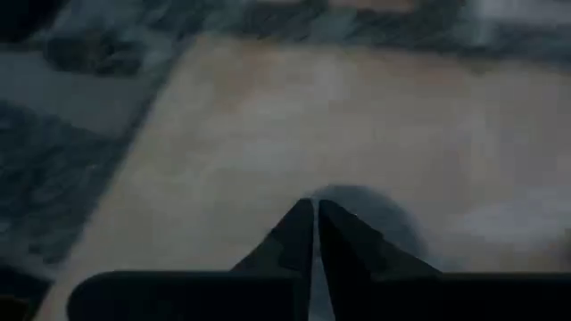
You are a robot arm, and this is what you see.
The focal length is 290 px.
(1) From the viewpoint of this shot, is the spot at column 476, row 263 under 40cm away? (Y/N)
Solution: Y.
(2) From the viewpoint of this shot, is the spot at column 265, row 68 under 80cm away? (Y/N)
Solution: Y.
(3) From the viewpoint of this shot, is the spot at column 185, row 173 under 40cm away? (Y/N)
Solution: Y.
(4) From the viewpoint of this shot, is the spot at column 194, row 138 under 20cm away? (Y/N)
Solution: N.
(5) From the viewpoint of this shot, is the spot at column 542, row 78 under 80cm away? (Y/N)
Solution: Y.
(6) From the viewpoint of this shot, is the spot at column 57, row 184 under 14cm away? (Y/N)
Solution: N.
